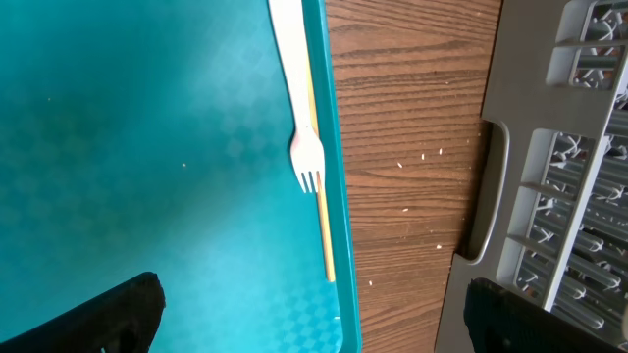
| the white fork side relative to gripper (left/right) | left |
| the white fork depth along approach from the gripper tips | 6.6 inches |
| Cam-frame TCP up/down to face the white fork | up |
